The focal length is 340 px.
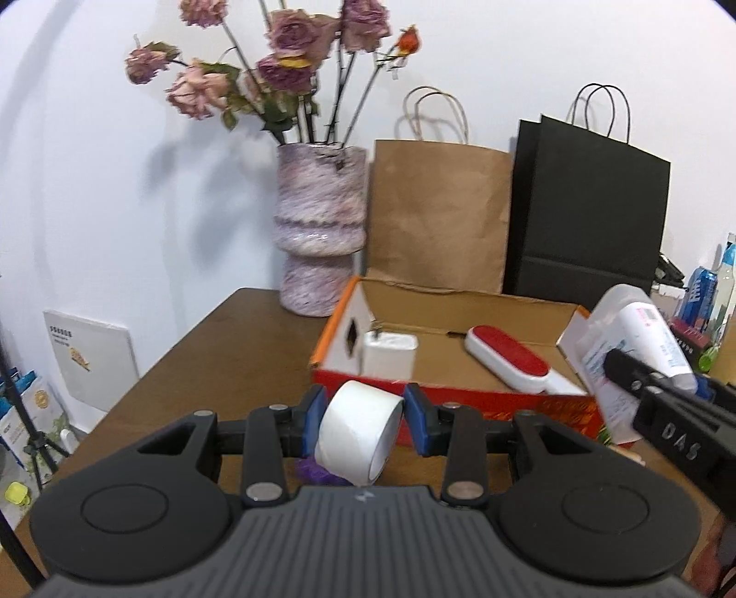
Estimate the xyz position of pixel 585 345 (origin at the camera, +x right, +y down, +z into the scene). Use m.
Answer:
(0.144, 0.025, 0.191)

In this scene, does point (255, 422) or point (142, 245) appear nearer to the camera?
point (255, 422)

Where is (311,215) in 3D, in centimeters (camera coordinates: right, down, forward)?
(-6.9, -11.4, 41.7)

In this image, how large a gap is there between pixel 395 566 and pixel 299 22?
0.389 metres

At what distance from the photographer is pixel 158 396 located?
0.291 m

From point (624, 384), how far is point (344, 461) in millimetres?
149

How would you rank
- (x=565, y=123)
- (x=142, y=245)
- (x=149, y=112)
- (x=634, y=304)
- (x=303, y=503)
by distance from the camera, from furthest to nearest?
(x=142, y=245) → (x=149, y=112) → (x=565, y=123) → (x=634, y=304) → (x=303, y=503)

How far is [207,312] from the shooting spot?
63.9 cm

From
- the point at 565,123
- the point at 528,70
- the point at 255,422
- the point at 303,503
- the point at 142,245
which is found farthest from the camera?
the point at 142,245

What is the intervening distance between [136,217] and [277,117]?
0.410 meters

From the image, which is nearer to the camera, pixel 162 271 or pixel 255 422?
pixel 255 422

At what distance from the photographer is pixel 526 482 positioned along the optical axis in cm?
5.8

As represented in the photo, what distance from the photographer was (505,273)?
495mm

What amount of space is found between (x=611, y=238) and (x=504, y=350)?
24.8 centimetres

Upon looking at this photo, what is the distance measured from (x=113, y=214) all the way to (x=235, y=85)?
0.437 metres

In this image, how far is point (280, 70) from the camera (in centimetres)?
28.7

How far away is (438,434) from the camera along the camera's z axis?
0.100 m

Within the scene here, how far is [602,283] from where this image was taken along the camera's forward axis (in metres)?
0.423

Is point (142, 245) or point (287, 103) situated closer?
point (287, 103)

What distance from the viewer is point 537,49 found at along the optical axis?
0.394 m

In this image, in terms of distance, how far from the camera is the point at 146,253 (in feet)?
1.981

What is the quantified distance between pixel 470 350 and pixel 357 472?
0.322 metres

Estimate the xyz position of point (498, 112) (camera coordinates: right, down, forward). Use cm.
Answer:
(21.0, -30.9, 45.2)
